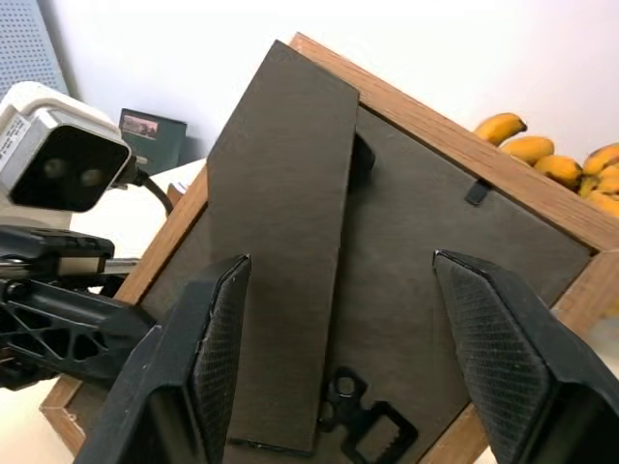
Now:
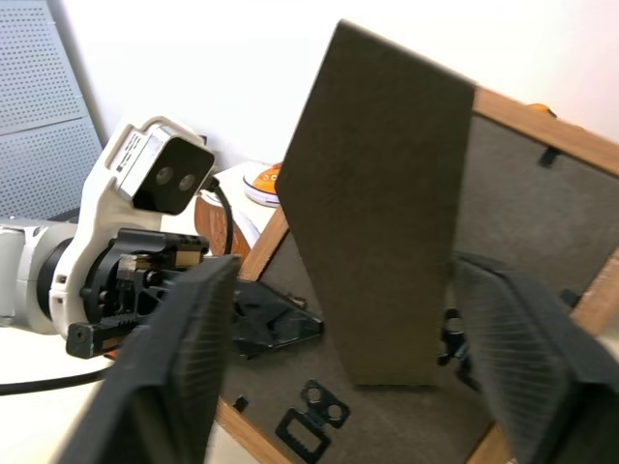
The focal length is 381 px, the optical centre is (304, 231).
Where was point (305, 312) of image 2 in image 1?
hidden
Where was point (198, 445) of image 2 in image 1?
on the gripper
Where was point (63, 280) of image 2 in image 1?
out of view
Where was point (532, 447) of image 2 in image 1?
on the gripper
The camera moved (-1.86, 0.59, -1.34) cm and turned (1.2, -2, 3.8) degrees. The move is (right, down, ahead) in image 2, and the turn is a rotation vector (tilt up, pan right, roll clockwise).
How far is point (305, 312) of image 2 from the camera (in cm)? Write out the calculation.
Match in image 1: hidden, so can't triangulate
Estimated depth ≈ 16.0 cm
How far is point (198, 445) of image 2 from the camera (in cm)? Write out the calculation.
Match in image 1: it moves with the camera, so can't triangulate
Estimated depth ≈ 7.0 cm
